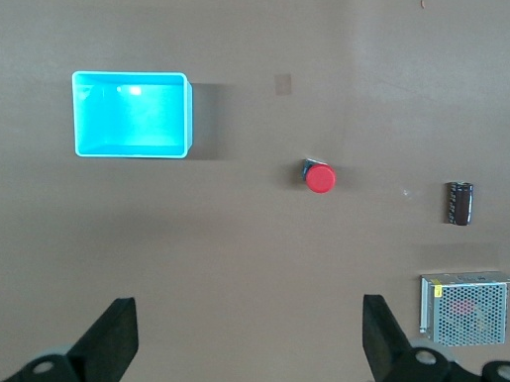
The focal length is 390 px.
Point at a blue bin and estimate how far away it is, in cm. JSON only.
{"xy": [129, 114], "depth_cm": 55.6}
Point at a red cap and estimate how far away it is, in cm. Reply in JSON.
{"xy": [320, 175], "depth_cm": 49.9}
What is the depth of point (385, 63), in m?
0.56
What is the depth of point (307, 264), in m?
0.59
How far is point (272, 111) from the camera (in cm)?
56.0
